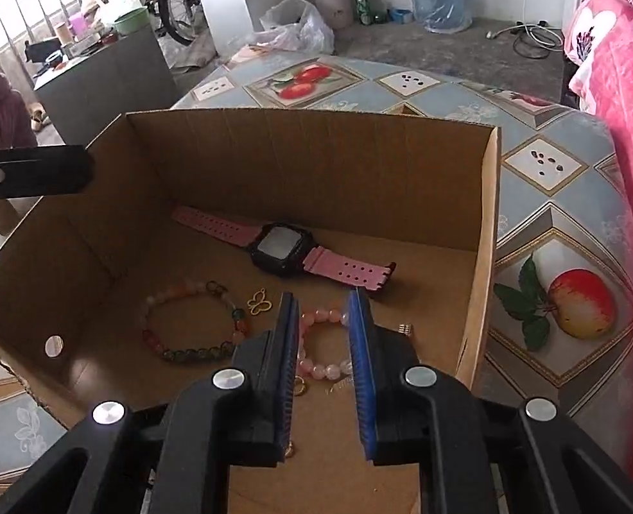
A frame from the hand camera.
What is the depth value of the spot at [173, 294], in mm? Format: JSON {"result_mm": 306}
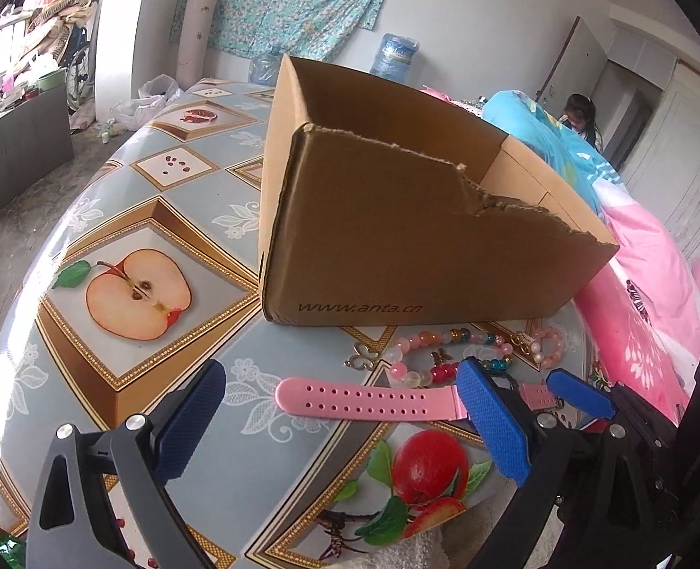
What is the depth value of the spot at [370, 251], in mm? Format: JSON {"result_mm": 129}
